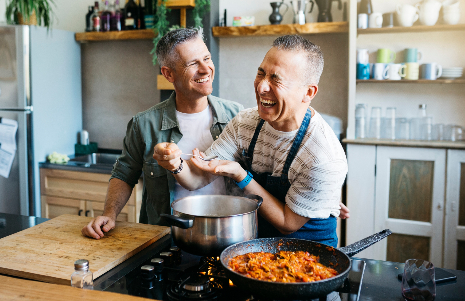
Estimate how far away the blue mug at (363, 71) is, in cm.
288.3
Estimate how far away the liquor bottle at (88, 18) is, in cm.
368.6
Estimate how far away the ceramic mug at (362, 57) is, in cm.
289.8
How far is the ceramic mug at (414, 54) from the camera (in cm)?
287.5
